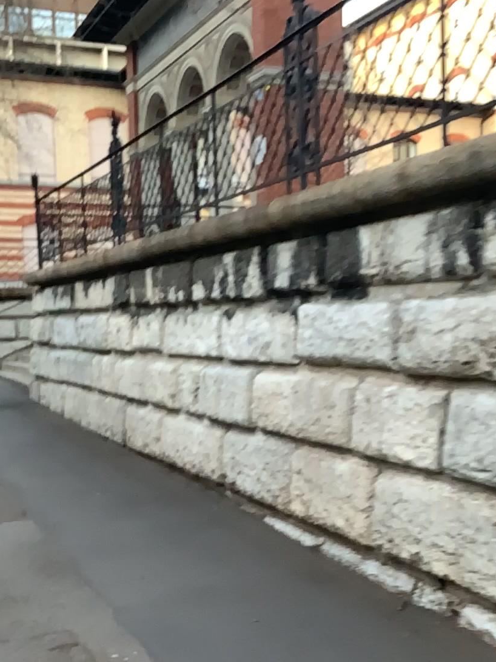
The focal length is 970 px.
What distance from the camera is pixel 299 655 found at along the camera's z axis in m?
3.81

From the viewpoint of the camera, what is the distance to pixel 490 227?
4199 mm

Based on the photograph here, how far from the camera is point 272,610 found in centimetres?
443

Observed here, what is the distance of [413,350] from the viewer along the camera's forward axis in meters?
4.65

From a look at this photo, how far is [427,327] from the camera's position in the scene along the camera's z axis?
457 centimetres

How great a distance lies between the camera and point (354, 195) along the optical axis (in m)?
4.94
